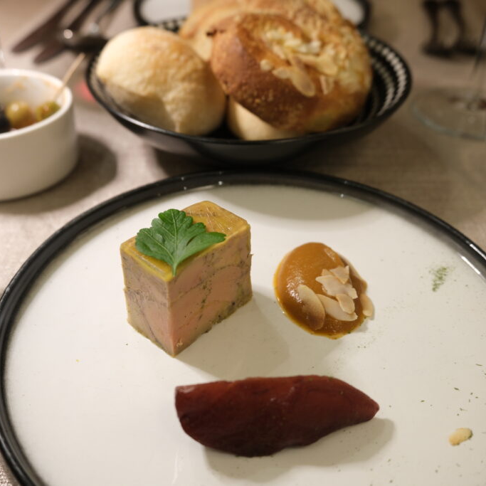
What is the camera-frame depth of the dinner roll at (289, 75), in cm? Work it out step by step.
Edge pixels: (210, 67), (371, 67)
Actual size parallel to the image plane ≈ 9.2 cm
Apparent size = 371 − 210 = 161 px
Focal length ≈ 610 px
Distance = focal length × actual size ÷ apparent size = 610 × 9.2 ÷ 161 = 34.9 cm
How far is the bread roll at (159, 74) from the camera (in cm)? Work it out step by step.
Edge pixels: (105, 45), (221, 122)
Actual size parallel to the image plane ≈ 8.2 cm
Apparent size = √((221 − 105)² + (122 − 45)²) = 139 px
Distance = focal length × actual size ÷ apparent size = 610 × 8.2 ÷ 139 = 36.0 cm
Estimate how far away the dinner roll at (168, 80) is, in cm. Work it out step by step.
Edge pixels: (107, 42), (222, 121)
Actual size parallel to the image plane ≈ 8.2 cm
Apparent size = √((222 − 107)² + (121 − 42)²) = 140 px
Distance = focal length × actual size ÷ apparent size = 610 × 8.2 ÷ 140 = 35.7 cm
